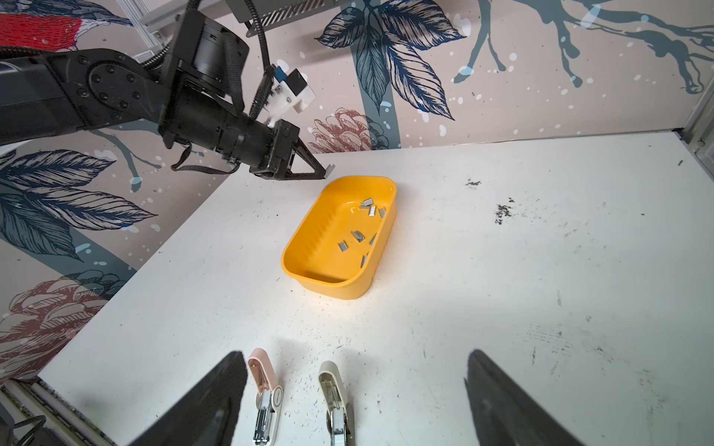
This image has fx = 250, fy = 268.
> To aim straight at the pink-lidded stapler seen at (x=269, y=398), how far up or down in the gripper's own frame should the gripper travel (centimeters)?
Down: 25.7 centimetres
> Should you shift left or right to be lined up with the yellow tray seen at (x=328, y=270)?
Left
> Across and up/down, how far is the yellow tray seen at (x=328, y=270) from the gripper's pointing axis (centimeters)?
Left: 4.7 centimetres / down: 20.3 centimetres
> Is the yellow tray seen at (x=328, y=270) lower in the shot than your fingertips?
No
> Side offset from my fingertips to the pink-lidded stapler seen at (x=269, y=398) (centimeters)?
Left: 11.2 centimetres
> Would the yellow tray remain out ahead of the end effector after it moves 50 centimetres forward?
No
